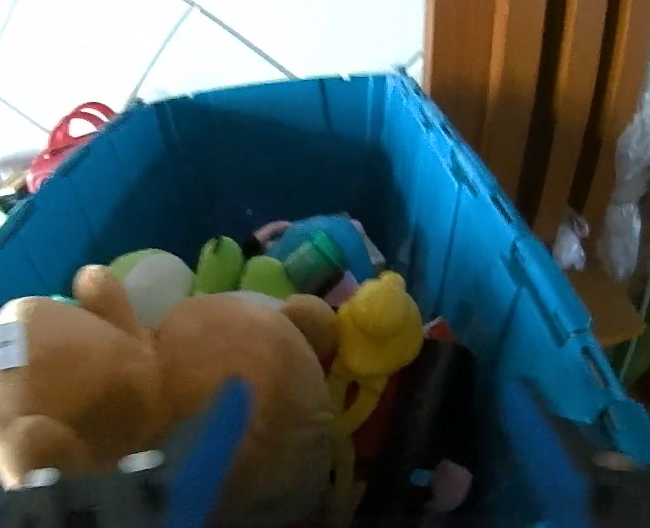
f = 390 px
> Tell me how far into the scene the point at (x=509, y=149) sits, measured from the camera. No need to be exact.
69cm
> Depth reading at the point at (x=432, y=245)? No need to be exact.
32cm
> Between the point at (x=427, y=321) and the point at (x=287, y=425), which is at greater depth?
The point at (x=427, y=321)
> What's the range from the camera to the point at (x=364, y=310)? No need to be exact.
21cm
